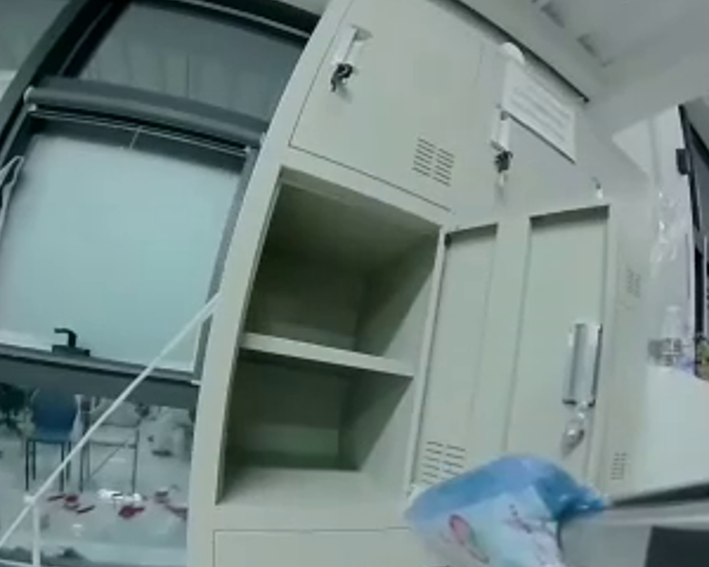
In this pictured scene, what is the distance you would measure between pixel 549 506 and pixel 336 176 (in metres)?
0.474

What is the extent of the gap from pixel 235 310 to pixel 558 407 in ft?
1.260

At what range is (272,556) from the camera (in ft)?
1.173

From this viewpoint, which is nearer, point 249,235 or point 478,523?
point 478,523

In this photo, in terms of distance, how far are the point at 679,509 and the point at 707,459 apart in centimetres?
117.5

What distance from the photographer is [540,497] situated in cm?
11.6

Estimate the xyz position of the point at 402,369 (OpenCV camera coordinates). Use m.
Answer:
(0.072, 0.130, 0.536)

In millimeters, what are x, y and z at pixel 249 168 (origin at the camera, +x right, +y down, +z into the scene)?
(-348, -382, 1245)

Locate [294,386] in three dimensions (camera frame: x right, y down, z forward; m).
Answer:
(-0.146, 0.231, 0.823)

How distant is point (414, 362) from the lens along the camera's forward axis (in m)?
0.552

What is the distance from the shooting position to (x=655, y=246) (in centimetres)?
90.2

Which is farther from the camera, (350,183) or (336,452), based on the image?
(336,452)

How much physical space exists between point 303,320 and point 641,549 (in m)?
0.818

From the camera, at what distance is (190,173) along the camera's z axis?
1240mm

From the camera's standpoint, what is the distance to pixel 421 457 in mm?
445

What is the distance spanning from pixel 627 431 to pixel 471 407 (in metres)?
0.512

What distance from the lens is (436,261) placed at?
53.1 cm

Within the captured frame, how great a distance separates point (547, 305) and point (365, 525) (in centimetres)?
37.1

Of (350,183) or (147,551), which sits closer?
(350,183)

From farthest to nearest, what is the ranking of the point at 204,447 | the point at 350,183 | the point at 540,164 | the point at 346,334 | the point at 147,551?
1. the point at 147,551
2. the point at 346,334
3. the point at 540,164
4. the point at 350,183
5. the point at 204,447

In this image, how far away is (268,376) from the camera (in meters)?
0.813

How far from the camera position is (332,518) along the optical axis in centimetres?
39.2

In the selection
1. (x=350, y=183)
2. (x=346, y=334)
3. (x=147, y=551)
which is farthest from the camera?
(x=147, y=551)
